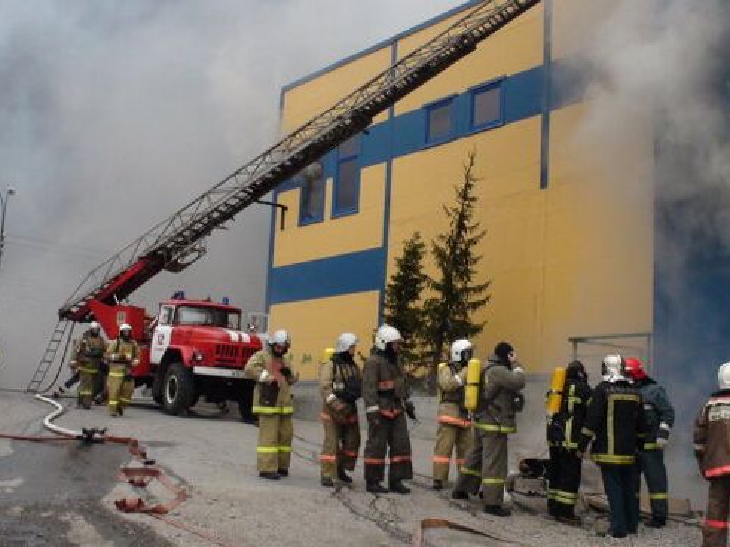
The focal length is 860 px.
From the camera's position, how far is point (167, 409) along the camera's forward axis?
46.7 feet

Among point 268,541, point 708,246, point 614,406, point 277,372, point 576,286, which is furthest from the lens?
point 576,286

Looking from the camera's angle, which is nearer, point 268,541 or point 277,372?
point 268,541

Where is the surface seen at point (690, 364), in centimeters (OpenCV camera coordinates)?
(450, 126, 1196)

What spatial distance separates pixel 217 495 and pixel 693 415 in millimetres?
7406

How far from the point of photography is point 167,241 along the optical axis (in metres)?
17.5

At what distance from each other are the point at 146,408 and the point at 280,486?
885cm

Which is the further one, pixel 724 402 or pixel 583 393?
pixel 583 393

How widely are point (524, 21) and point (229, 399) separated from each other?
30.1ft

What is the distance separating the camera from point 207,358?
14.2 metres

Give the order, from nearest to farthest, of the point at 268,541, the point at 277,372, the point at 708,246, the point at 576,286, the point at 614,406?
the point at 268,541 → the point at 614,406 → the point at 277,372 → the point at 708,246 → the point at 576,286

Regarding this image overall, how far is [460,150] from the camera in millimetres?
18341

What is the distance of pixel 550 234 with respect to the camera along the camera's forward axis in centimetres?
1576

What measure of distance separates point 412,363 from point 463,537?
11.0 m

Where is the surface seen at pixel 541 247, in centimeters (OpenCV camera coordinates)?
(326, -48, 1591)

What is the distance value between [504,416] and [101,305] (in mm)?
11462

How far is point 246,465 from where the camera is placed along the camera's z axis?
29.2ft

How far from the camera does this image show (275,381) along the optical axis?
8378 mm

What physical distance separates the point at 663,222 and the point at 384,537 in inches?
330

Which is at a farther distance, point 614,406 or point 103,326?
point 103,326

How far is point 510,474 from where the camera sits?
838 centimetres

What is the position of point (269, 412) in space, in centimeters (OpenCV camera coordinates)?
(-91, 133, 824)

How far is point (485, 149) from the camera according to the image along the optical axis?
695 inches
